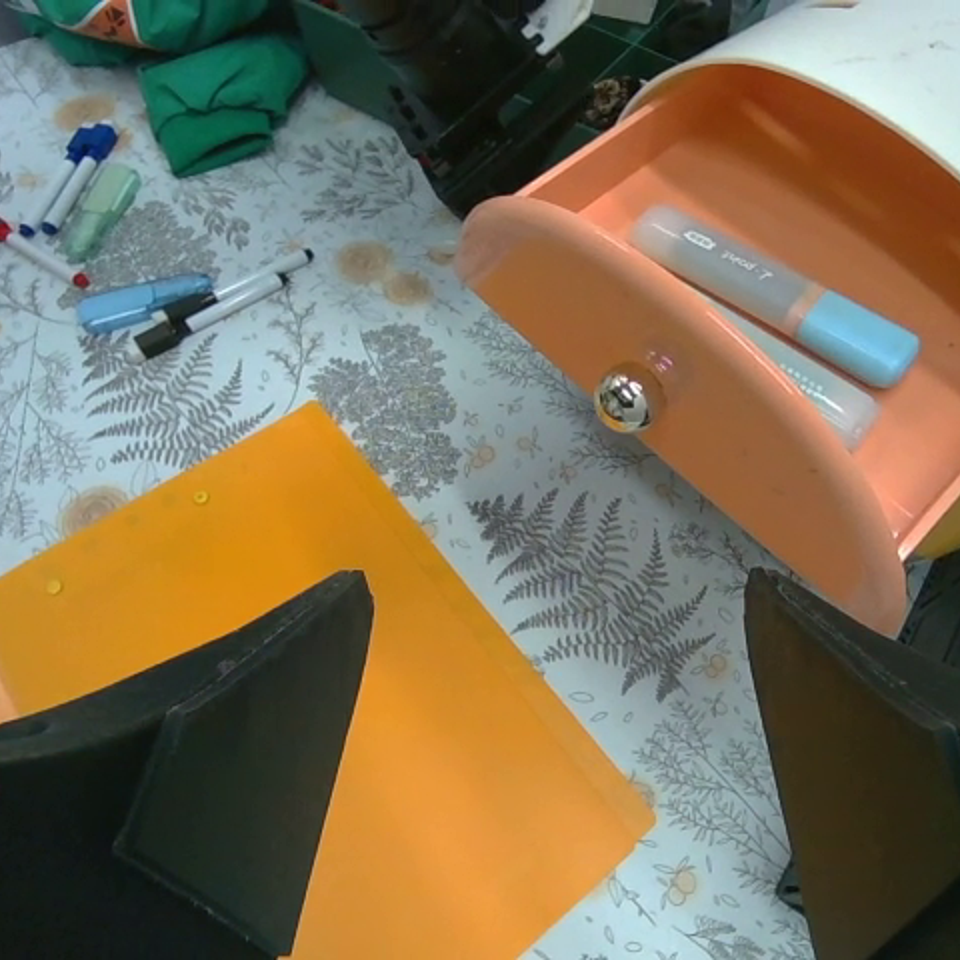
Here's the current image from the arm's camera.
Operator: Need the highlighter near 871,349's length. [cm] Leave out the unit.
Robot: 11.7
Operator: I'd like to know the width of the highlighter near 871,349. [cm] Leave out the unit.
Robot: 2.2
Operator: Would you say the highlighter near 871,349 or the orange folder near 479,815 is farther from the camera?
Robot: orange folder
